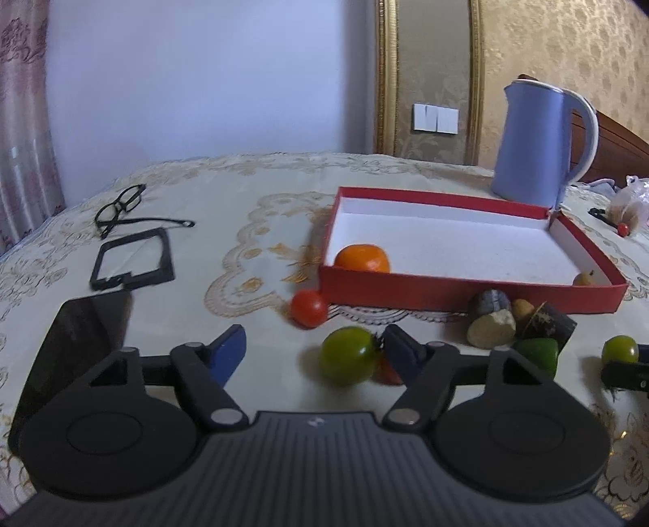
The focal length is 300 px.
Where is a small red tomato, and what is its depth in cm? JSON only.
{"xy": [309, 310], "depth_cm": 20.4}
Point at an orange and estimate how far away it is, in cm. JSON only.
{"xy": [364, 257], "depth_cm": 22.8}
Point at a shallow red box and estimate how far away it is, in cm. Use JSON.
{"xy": [451, 247], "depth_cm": 30.7}
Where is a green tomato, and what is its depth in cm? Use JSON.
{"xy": [350, 354], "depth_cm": 15.2}
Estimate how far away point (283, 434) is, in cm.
5.6
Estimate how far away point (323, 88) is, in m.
0.903
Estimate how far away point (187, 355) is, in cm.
8.9
